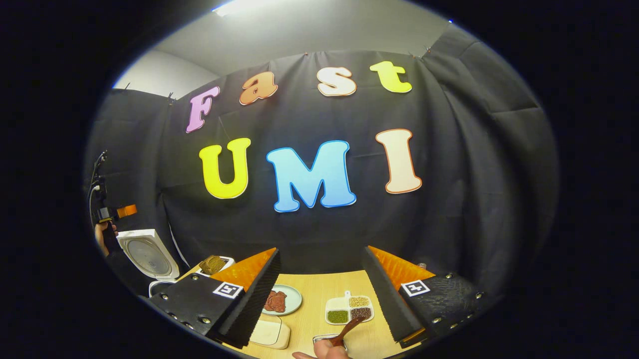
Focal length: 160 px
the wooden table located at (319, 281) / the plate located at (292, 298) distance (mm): 150
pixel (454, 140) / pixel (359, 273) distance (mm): 794
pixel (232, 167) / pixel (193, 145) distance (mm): 340
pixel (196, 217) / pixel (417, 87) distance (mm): 1395
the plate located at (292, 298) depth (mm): 437
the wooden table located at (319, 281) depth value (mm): 547
